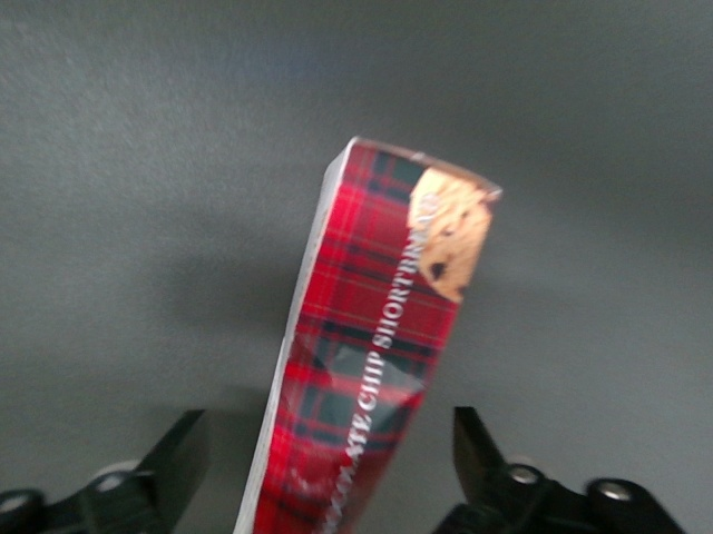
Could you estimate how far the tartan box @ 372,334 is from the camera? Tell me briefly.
150 millimeters.
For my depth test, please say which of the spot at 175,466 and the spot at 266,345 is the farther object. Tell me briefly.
The spot at 266,345.
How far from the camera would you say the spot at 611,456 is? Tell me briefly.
It's roughly 250 millimeters from the lens.
